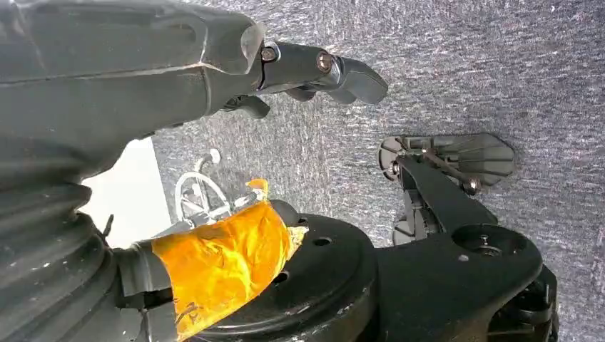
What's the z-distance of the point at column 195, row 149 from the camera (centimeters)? 79.5 centimeters
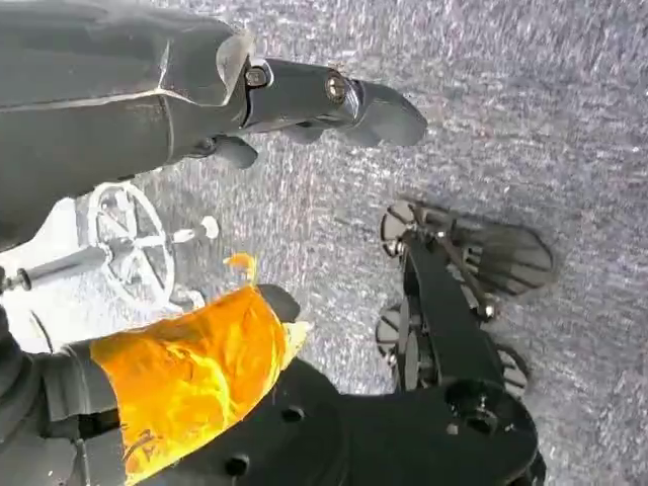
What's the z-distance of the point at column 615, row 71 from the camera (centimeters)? 35.7 centimeters
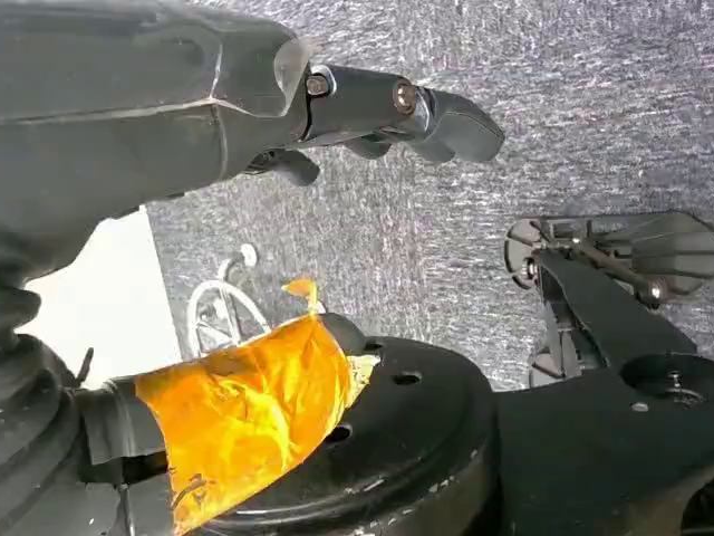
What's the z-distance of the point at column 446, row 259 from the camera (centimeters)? 53.0 centimeters
